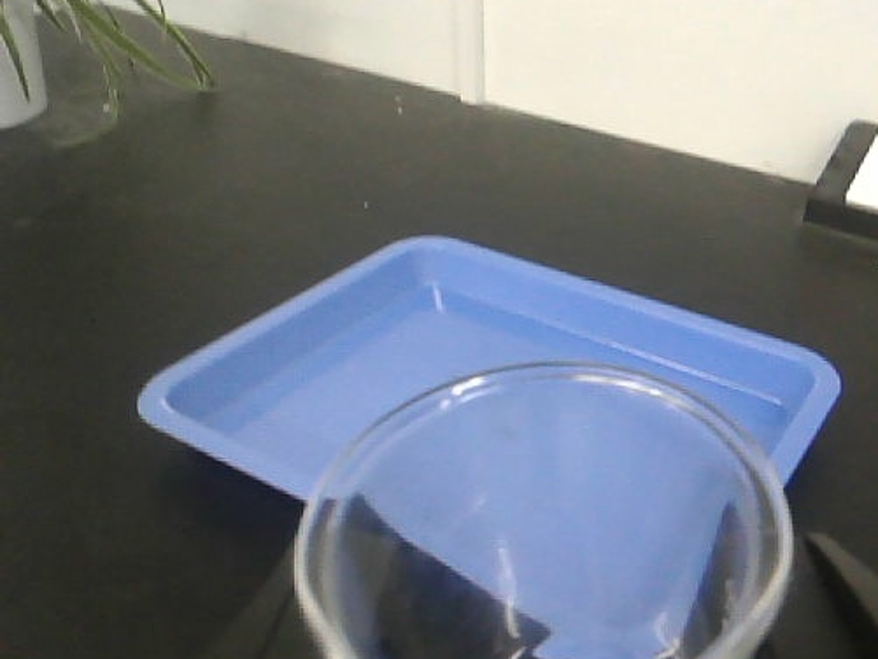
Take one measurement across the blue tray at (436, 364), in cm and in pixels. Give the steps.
Actual size ≈ 37.5 cm
Edge pixels: (157, 376), (805, 350)
Size in the image = √((805 - 157)² + (376 - 350)²) = 649 px
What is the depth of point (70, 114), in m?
0.927
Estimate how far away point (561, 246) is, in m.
0.700
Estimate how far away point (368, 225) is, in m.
0.724
